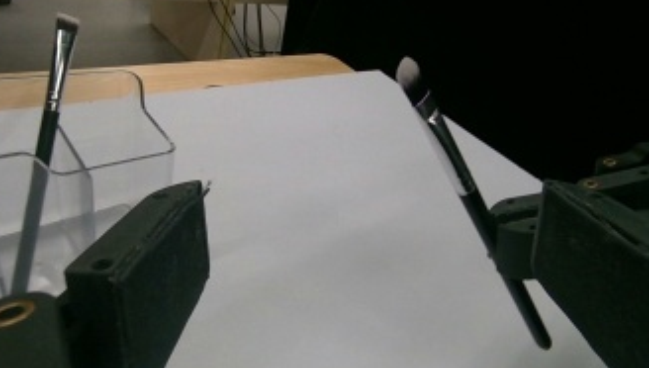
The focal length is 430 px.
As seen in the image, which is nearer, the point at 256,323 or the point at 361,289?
the point at 256,323

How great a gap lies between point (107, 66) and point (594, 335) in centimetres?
182.3

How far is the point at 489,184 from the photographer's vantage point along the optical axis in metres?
0.462

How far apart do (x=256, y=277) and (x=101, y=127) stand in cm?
13.1

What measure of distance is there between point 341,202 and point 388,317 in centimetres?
11.4

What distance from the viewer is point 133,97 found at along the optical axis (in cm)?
24.4

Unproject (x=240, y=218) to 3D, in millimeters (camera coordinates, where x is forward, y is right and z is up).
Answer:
(320, -62, -26)

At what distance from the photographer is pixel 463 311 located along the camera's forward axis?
0.310 m

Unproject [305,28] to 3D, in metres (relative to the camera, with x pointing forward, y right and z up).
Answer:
(1.538, -0.067, 0.559)

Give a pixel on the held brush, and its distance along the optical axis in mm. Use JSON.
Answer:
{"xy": [456, 175], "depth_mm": 150}

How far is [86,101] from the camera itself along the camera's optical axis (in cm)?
23.4

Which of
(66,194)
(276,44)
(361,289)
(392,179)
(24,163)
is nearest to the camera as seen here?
(24,163)

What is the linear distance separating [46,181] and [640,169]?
10.08 inches

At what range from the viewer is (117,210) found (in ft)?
0.727

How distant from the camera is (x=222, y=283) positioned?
0.271 m

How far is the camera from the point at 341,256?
0.319m

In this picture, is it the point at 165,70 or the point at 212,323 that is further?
the point at 165,70

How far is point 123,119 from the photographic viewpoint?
0.831 feet
